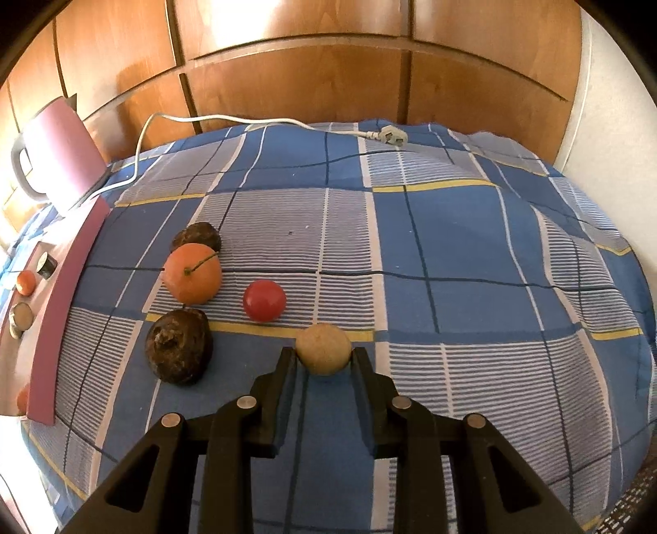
[request] Estimate the true distance between the tan round fruit seen at column 323, row 347 and the plug seen at column 392, row 134. (Unit: centimeters) Roughly is fine. Tell me briefly.
[reply] I'd say 29 cm.
[request] Which is at less depth: the tan round fruit seen at column 323, row 347 or the plug seen at column 392, row 134? Tell me briefly.
[reply] The tan round fruit is closer to the camera.
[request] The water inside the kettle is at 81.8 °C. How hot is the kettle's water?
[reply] The kettle's water is at 81.8 °C.
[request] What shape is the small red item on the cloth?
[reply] Round
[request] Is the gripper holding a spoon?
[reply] No, there is no spoon in the gripper.
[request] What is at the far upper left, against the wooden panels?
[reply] A pink kettle
